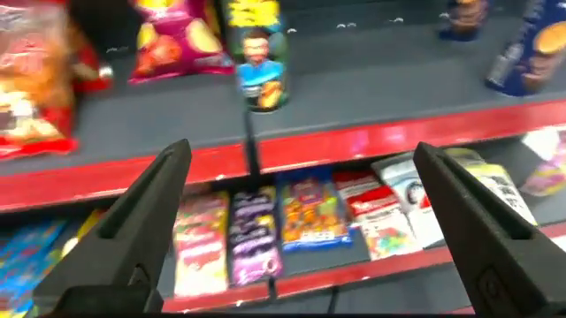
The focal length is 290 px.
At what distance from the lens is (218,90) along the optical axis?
0.438m

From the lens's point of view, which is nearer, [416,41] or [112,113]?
[112,113]

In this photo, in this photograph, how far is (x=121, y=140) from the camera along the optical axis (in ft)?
1.170

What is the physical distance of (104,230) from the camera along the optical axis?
8.0cm

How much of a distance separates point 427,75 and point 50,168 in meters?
0.524

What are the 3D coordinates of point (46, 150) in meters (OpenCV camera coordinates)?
(-0.284, -0.015, 0.346)

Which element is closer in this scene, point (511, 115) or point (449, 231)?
point (449, 231)

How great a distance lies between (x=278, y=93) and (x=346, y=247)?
45.5 cm

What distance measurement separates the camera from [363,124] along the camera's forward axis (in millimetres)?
359

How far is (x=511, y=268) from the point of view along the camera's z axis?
72 mm

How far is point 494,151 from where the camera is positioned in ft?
2.908

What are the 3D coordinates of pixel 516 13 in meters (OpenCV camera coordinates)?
(0.497, -0.316, 0.604)

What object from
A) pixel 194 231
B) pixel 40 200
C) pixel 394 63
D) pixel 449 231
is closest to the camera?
pixel 449 231

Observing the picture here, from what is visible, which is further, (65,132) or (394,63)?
(394,63)

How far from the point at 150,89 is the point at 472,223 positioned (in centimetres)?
47.1

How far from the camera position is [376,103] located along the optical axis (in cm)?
38.7

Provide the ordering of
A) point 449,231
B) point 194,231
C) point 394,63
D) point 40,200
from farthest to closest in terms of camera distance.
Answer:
1. point 194,231
2. point 394,63
3. point 40,200
4. point 449,231

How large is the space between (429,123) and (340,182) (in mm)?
441

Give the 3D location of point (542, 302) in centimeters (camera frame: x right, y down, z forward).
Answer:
(5.8, 3.1, 6.3)

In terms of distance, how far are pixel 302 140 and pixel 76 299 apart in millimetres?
301

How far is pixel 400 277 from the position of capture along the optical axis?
102.1cm

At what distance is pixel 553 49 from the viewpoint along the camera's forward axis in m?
0.341

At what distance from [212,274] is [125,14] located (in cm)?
53.6
